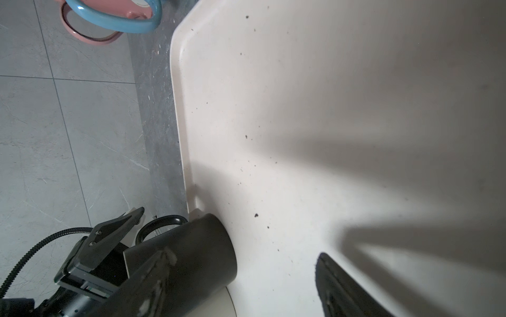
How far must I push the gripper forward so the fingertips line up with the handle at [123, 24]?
0.159 m
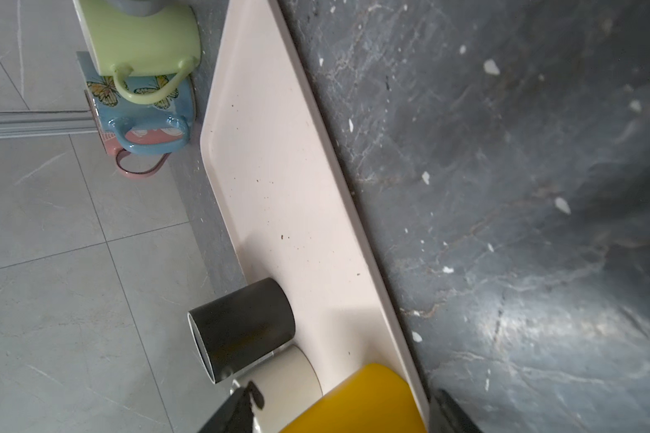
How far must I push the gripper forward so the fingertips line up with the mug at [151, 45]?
0.291 m
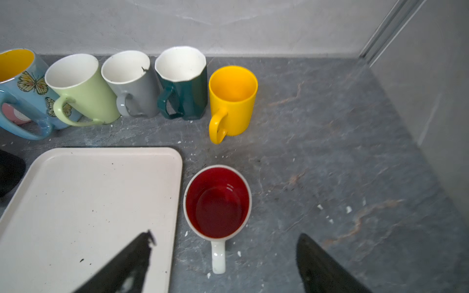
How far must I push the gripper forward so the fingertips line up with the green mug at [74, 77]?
0.265 m
